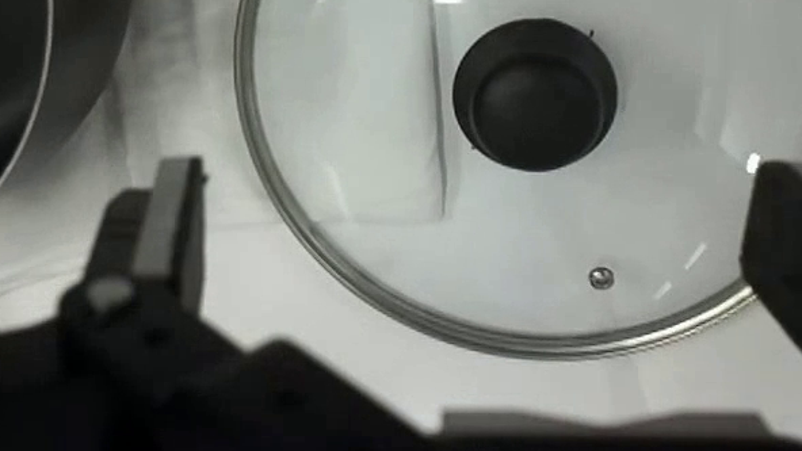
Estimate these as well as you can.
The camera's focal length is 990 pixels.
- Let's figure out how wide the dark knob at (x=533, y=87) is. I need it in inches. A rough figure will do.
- 2 in
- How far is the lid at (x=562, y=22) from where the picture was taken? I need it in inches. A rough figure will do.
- 15 in
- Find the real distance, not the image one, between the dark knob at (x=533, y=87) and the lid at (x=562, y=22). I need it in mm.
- 38 mm
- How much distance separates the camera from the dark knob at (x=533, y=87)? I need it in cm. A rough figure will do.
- 36 cm
